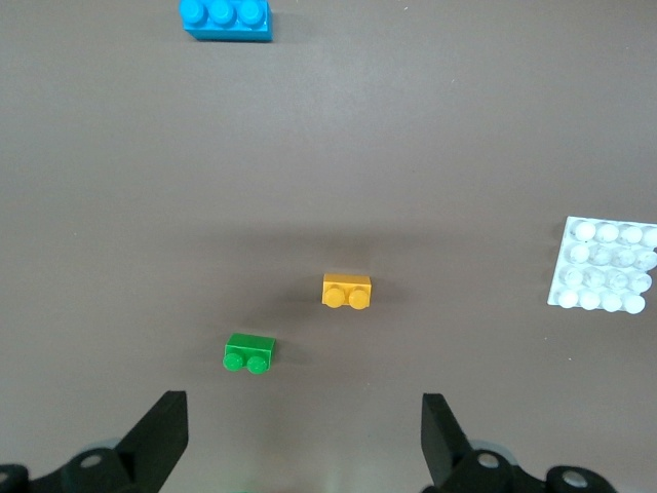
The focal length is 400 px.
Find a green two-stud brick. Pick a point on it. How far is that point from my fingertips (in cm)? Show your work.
Where the fingertips would meet: at (306, 401), depth ≈ 16.4 cm
Green two-stud brick: at (249, 352), depth ≈ 53.7 cm
Forward = object depth − fingertip depth = 53.7 − 16.4 = 37.3 cm
Right of the fingertips ≈ -10.0 cm
Down from the fingertips ≈ 7.5 cm
Total distance = √(forward² + right² + down²) = √(37.3² + (-10.0)² + 7.5²) = 39.3 cm
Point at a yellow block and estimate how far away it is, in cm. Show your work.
Pixel: (348, 292)
Edge pixels: (323, 289), (371, 293)
Span in pixels = √((371 − 323)² + (293 − 289)²) = 48 px
True span ≈ 6.2 cm
Distance = focal length × true span ÷ span in pixels = 400 × 6.2 ÷ 48 = 51.7 cm
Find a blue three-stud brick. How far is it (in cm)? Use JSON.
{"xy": [226, 17], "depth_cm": 42.8}
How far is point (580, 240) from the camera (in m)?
0.532
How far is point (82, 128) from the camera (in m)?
0.502
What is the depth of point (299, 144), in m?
0.510
